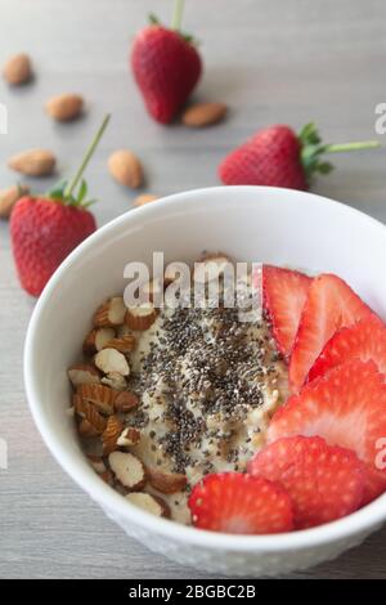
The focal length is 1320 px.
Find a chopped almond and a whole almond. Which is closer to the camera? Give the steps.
Chopped almond: pixel (149, 503), depth ≈ 43.9 cm
Whole almond: pixel (34, 162), depth ≈ 58.1 cm
Comparison: 43.9 < 58.1
Closer to the camera: chopped almond
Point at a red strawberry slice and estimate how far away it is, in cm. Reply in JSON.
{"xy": [313, 478], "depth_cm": 42.4}
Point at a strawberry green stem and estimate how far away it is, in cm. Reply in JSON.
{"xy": [86, 157], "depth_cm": 55.2}
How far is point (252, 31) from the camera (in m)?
0.639
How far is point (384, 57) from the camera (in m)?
0.619
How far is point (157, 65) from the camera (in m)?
0.589
